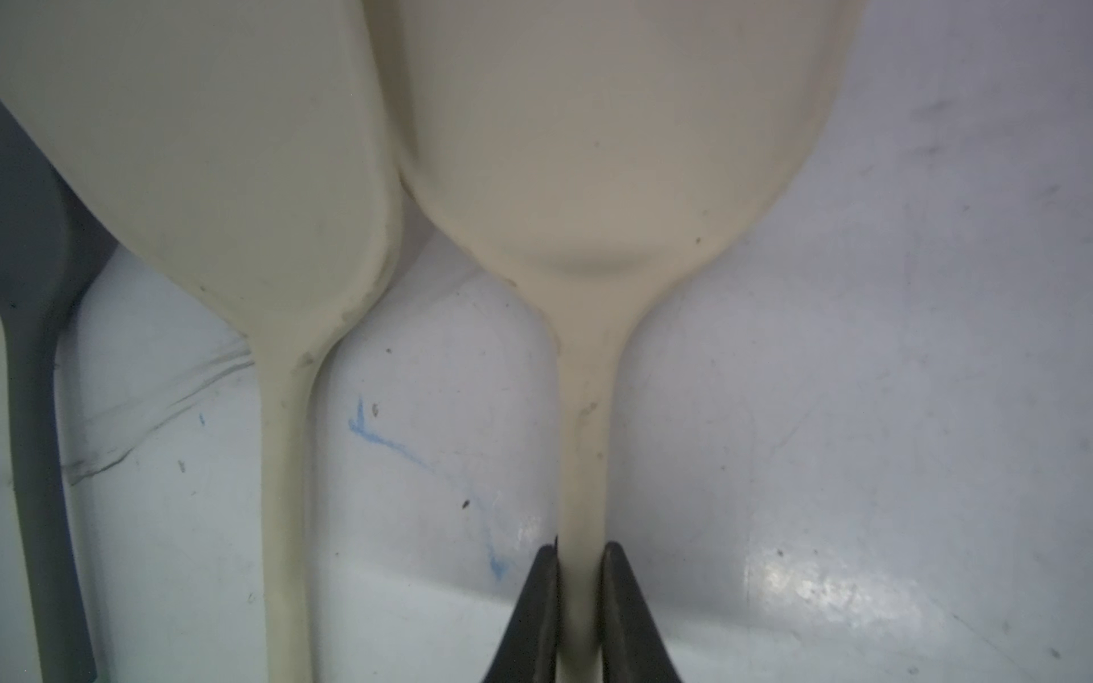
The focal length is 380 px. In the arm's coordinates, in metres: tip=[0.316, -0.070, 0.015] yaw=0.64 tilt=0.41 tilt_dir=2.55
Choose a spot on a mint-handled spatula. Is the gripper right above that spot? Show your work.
Mint-handled spatula: at (591, 415)
Where the gripper would land: (566, 560)
Gap right in the image ~ 0.007 m
Gap up in the image ~ 0.035 m
Image right, in the arm's axes = (cos(yaw), sin(yaw)) = (cos(0.64), sin(0.64)) = (0.802, 0.597)
Image up, in the arm's axes = (-sin(yaw), cos(yaw)) = (-0.597, 0.802)
Move = gap right * image right + gap up * image up = 0.007 * (0.802, 0.597) + 0.035 * (-0.597, 0.802) = (-0.015, 0.032) m
Target = tip + move = (0.316, -0.070) + (-0.015, 0.032) = (0.301, -0.038) m
Distance to move = sqrt((-0.015)**2 + 0.032**2) = 0.035 m
Lined up (within 0.02 m)? 0.035 >= 0.02, so no
